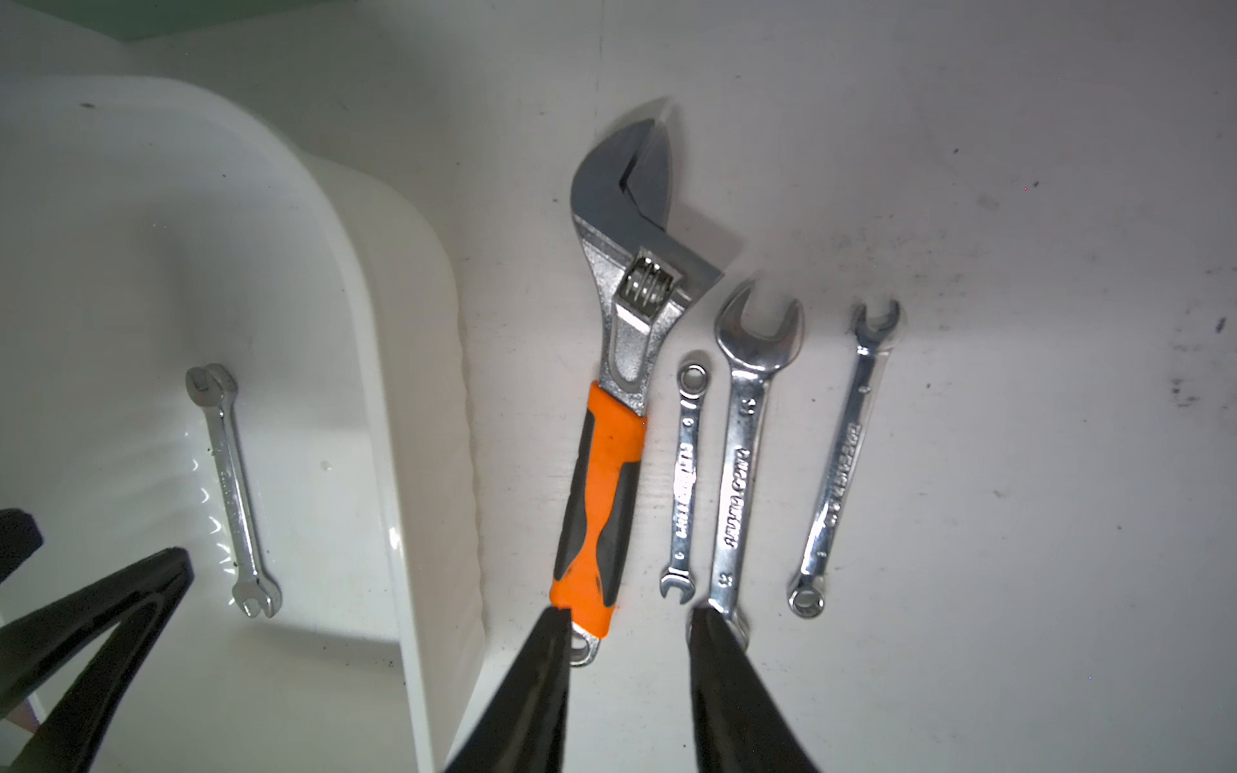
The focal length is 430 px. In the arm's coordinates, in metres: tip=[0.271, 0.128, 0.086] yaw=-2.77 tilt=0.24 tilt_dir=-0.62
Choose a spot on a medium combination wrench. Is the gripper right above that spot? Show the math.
Medium combination wrench: at (873, 339)
Spot straight below the gripper: (649, 466)
Error right in the image: about 0.076 m
Error up in the image: about 0.049 m
Image right, in the arm's axes = (cos(yaw), sin(yaw)) = (cos(-2.77), sin(-2.77)) = (-0.932, -0.363)
Image up, in the arm's axes = (-sin(yaw), cos(yaw)) = (0.363, -0.932)
Move = error right * image right + error up * image up = 0.076 * (-0.932, -0.363) + 0.049 * (0.363, -0.932) = (-0.053, -0.073) m
New position = tip + move = (0.271, 0.128) + (-0.053, -0.073) = (0.218, 0.055) m
Distance to move = sqrt((-0.053)^2 + (-0.073)^2) = 0.090 m
Lined up (within 0.02 m)? 0.090 >= 0.02, so no
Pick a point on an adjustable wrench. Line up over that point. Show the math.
Adjustable wrench: at (650, 275)
Spot straight below the gripper: (649, 466)
Error right in the image: about 0.000 m
Error up in the image: about 0.069 m
Image right, in the arm's axes = (cos(yaw), sin(yaw)) = (cos(-2.77), sin(-2.77)) = (-0.932, -0.363)
Image up, in the arm's axes = (-sin(yaw), cos(yaw)) = (0.363, -0.932)
Move = error right * image right + error up * image up = 0.000 * (-0.932, -0.363) + 0.069 * (0.363, -0.932) = (0.025, -0.064) m
New position = tip + move = (0.271, 0.128) + (0.025, -0.064) = (0.296, 0.064) m
Distance to move = sqrt(0.025^2 + (-0.064)^2) = 0.069 m
Lined up before the move (within 0.02 m)? 0.069 >= 0.02, so no
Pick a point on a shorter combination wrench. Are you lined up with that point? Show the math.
Shorter combination wrench: at (208, 382)
Spot straight below the gripper: (649, 466)
Error right in the image: about -0.189 m
Error up in the image: about 0.025 m
Image right, in the arm's axes = (cos(yaw), sin(yaw)) = (cos(-2.77), sin(-2.77)) = (-0.932, -0.363)
Image up, in the arm's axes = (-sin(yaw), cos(yaw)) = (0.363, -0.932)
Move = error right * image right + error up * image up = -0.189 * (-0.932, -0.363) + 0.025 * (0.363, -0.932) = (0.185, 0.045) m
New position = tip + move = (0.271, 0.128) + (0.185, 0.045) = (0.456, 0.173) m
Distance to move = sqrt(0.185^2 + 0.045^2) = 0.190 m
Lined up (within 0.02 m)? 0.190 >= 0.02, so no
